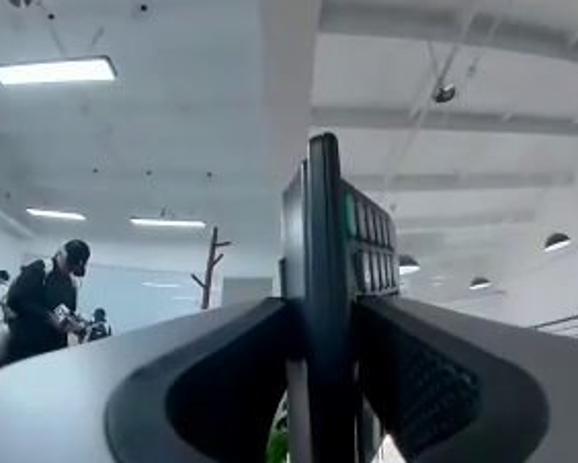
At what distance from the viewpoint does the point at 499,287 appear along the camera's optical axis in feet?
22.784

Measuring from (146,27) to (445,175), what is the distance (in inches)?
201.96

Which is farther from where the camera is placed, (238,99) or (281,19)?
(238,99)

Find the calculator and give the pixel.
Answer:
(322, 308)

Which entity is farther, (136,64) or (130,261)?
(130,261)

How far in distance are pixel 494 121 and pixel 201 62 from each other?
13.216 feet

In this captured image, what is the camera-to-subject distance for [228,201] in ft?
20.546

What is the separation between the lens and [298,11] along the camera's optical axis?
2.892 feet

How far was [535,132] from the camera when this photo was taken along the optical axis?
3.651m

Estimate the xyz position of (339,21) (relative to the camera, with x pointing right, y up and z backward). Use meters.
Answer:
(0.430, 1.856, -2.305)

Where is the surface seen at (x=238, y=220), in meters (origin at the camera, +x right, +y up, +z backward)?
(-1.036, 0.216, -6.450)

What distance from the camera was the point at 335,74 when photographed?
3.161m

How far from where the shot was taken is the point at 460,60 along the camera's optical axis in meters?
2.621

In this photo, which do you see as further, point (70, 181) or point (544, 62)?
point (70, 181)

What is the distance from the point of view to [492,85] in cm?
307.7

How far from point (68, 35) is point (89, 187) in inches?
148.17

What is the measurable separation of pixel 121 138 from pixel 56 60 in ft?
8.202

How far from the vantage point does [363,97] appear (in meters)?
3.490
